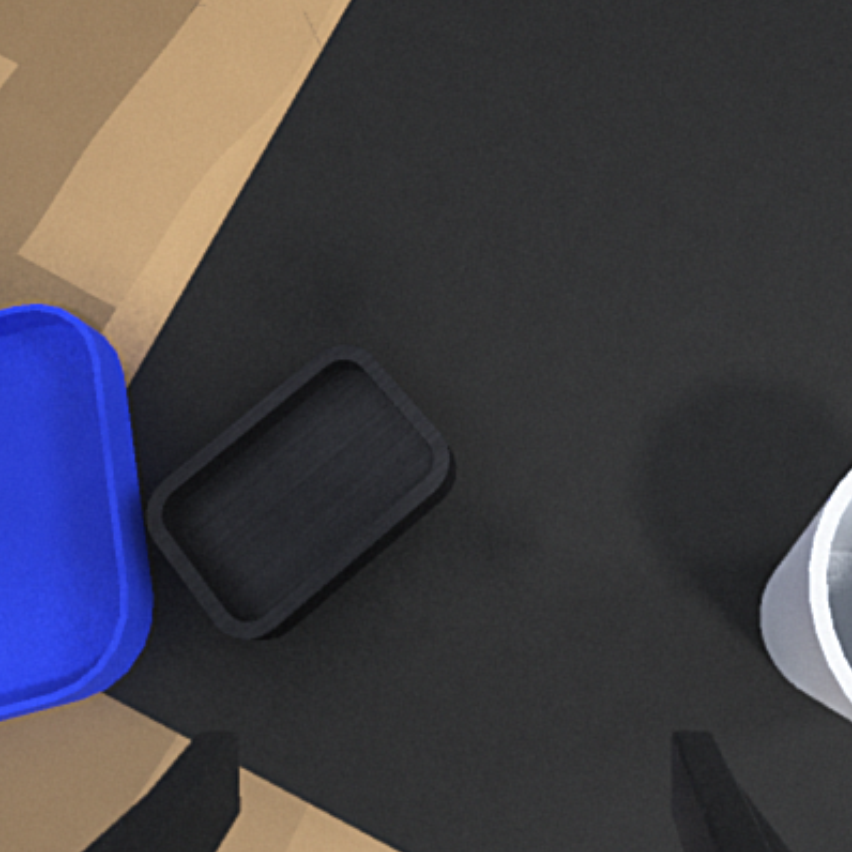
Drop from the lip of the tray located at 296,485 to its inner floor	1 cm
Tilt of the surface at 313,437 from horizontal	0 degrees
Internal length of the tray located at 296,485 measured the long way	8 cm
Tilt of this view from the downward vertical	19 degrees
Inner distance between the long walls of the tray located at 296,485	5 cm
